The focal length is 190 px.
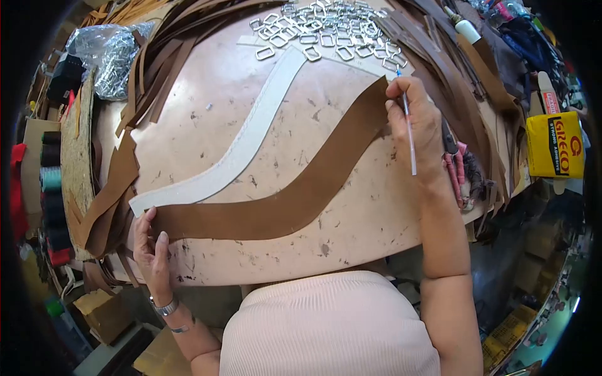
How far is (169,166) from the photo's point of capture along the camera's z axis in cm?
21.8

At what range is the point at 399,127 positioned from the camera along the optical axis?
0.169m

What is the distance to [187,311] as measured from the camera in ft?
0.723

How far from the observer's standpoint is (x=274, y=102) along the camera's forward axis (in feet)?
0.709

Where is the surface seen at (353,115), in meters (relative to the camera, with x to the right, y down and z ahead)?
(0.057, -0.090, 0.212)

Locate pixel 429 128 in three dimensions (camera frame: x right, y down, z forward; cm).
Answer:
(11.5, -5.7, 14.4)

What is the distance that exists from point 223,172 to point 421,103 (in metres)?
0.231

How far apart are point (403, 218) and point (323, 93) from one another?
194 millimetres

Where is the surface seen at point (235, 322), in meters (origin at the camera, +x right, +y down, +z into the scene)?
(-0.094, 0.177, 0.201)

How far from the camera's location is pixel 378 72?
21.4cm

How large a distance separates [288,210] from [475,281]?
6.467ft

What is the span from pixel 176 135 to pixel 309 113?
18.6cm

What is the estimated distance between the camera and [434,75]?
20.5cm

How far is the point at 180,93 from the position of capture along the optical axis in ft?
0.689

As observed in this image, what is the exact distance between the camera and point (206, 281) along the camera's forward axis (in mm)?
229

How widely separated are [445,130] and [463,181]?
8.1 cm

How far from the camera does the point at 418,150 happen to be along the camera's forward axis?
0.157 metres

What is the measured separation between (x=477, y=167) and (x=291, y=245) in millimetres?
311
